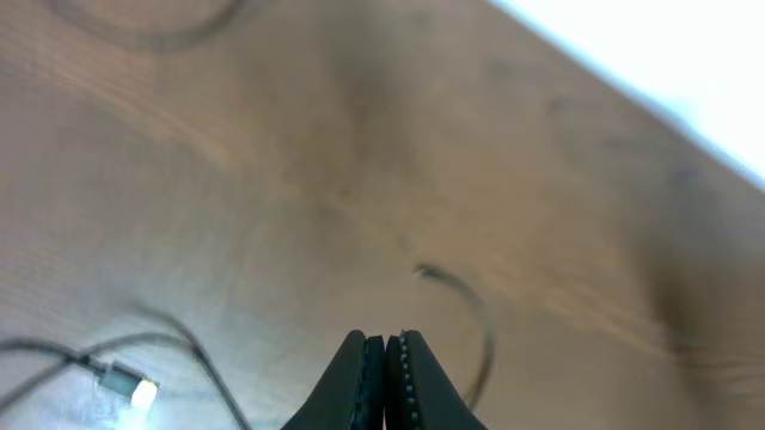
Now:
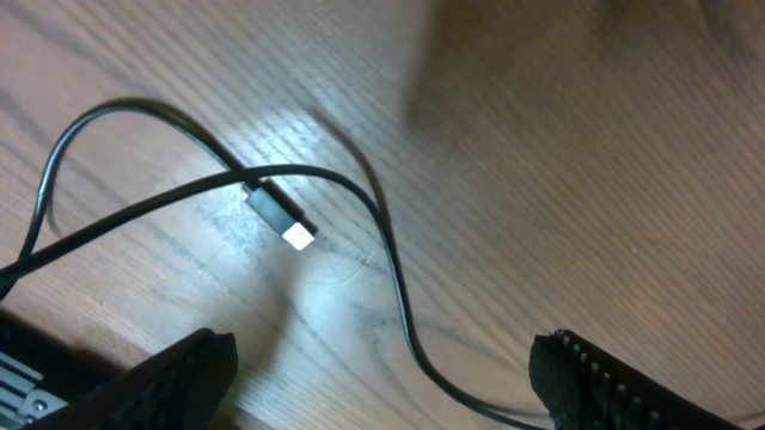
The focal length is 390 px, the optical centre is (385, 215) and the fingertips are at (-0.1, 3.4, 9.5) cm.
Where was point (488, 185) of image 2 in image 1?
[263, 315]
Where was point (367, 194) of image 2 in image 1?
[183, 340]
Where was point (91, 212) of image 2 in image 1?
out of view
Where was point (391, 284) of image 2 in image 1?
[222, 405]
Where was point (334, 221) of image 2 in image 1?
[168, 372]
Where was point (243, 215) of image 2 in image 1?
[96, 398]
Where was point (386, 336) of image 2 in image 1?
out of view
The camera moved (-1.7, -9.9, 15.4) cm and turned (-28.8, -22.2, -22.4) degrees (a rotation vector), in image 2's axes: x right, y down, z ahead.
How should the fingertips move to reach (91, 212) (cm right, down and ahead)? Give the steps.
Match in image 1: out of view, so can't triangulate
Depth ≈ 21.9 cm
Right of the camera ≈ -16.8 cm
Down from the camera ≈ -0.2 cm
Offset = (right, down, depth) - fingertips = (-16.8, -0.2, 21.9) - (-0.1, 3.4, 9.5) = (-16.7, -3.6, 12.4) cm
Between the fingers? no
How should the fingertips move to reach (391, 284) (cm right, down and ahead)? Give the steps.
Match in image 1: (222, 405)
Lens distortion: small
Corrected for the turn = (222, 405) rotated by (28.8, 22.2, 22.4) degrees = (372, 155)
Disparity in y = 155 - 284 = -129 px
Pixels from centre = 155 - 215 = -60 px
Depth = (focal length * move down - pixels from centre * move ahead) / disparity = (390 * (-9.9) - (-60) * 15.4) / (-129) = (-3861 - (-924)) / (-129) = -2937 / (-129) = 22.8 cm
Right of the camera = (x - centre x) * depth / focal length = (391 - 385) * 22.8 / 390 = 0.4 cm
Down from the camera = (y - centre y) * depth / focal length = (284 - 215) * 22.8 / 390 = 4.0 cm
Offset = (right, down, depth) - fingertips = (0.4, 4.0, 22.8) - (-0.1, 3.4, 9.5) = (0.5, 0.6, 13.3) cm
Between the fingers? no
